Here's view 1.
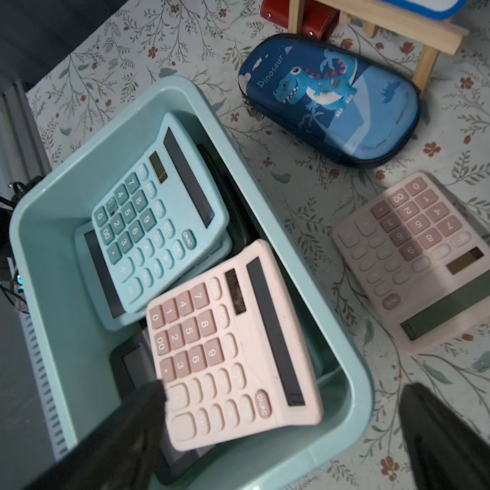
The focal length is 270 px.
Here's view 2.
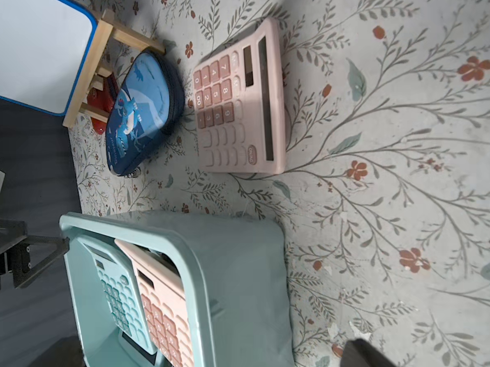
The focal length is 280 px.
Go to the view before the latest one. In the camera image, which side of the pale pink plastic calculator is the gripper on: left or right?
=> Left
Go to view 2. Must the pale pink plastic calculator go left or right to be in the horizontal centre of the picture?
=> Right
